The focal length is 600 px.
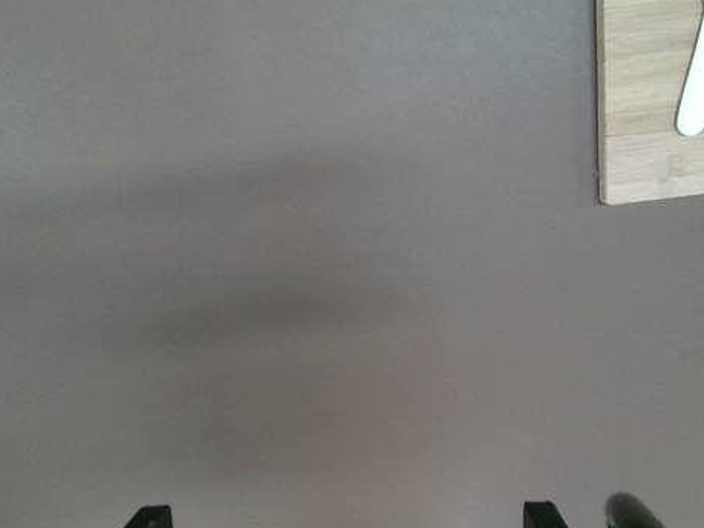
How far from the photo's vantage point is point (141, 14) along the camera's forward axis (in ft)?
1.516

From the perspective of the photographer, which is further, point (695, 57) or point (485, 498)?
point (485, 498)

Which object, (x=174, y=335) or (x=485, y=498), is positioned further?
(x=485, y=498)

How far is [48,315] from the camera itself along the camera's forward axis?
1.737 ft

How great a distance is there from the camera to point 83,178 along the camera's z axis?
0.496 metres

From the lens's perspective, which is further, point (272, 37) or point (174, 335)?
point (174, 335)

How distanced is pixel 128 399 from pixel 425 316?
282 mm

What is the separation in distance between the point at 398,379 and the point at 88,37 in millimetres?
373

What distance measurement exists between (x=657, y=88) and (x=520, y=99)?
104 millimetres

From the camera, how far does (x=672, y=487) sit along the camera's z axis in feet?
1.832

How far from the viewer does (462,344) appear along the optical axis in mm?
525

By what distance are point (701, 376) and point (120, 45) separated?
1.875 feet

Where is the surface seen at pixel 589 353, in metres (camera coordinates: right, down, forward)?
(0.216, 0.082, 0.523)

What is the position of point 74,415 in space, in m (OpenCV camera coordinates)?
(-0.256, 0.140, 0.555)

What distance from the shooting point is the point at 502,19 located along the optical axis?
0.454m

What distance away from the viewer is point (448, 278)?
20.05 inches

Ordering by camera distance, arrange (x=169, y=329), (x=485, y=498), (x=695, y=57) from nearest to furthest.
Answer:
(x=695, y=57)
(x=169, y=329)
(x=485, y=498)

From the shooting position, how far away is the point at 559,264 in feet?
1.649

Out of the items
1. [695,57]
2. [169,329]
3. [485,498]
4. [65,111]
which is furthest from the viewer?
[485,498]

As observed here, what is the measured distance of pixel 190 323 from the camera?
1.729 feet

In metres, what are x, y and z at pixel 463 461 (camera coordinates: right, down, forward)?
(0.108, 0.190, 0.556)

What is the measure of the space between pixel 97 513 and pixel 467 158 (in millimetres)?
488

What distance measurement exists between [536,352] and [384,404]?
147 mm
